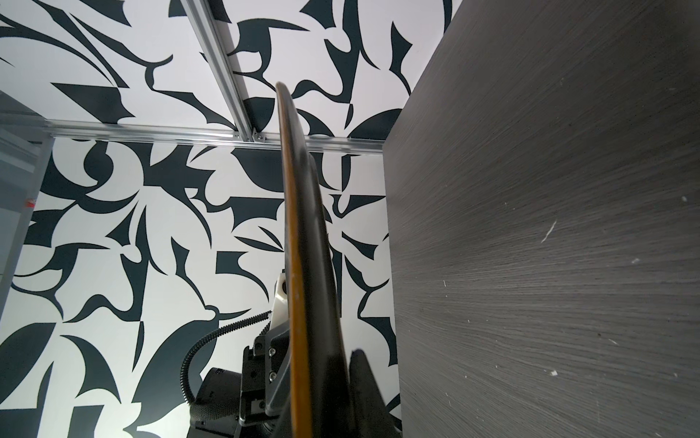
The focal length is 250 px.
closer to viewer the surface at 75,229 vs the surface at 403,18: the surface at 403,18
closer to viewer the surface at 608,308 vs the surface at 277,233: the surface at 608,308
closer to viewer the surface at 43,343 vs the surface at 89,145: the surface at 43,343
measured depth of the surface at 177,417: 563mm
